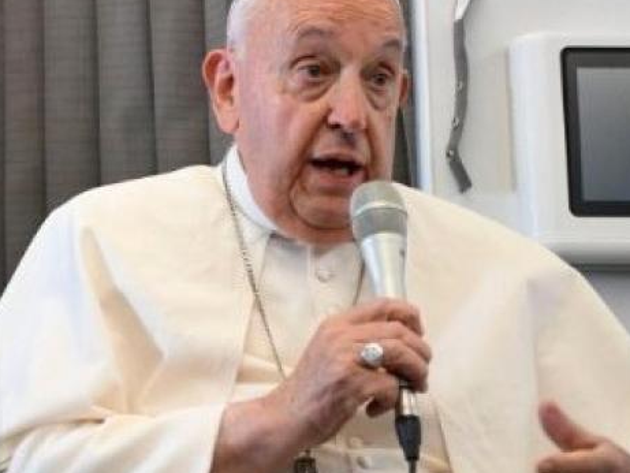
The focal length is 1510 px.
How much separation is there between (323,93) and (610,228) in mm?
792

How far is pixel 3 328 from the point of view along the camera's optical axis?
2.11m

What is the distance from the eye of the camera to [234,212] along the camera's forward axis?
222cm

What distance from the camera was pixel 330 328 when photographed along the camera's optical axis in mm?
1743

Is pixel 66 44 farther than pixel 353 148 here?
Yes

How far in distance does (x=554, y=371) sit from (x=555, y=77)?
0.70 m

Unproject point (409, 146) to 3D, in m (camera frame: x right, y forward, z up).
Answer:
(0.17, 2.83, 0.16)

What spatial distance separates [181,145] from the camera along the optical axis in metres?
2.81

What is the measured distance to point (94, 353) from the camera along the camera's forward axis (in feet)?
6.47

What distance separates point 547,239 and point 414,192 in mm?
353

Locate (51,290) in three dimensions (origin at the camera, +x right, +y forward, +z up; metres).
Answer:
(-0.37, 2.10, -0.08)

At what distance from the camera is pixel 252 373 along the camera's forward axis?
204cm

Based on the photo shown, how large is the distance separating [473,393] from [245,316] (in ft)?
1.05

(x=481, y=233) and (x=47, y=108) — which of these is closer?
(x=481, y=233)

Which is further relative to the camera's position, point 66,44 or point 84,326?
point 66,44

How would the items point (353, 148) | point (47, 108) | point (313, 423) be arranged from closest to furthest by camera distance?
point (313, 423) < point (353, 148) < point (47, 108)

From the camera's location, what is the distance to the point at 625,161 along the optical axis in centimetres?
276

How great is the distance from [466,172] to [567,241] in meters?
0.21

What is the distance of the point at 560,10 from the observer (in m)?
2.82

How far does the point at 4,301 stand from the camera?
216 centimetres

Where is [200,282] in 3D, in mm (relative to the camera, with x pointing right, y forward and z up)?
(-160, 2111, -64)

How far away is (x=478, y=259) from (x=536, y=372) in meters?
0.19

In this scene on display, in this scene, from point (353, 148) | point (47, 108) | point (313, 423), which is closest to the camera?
point (313, 423)
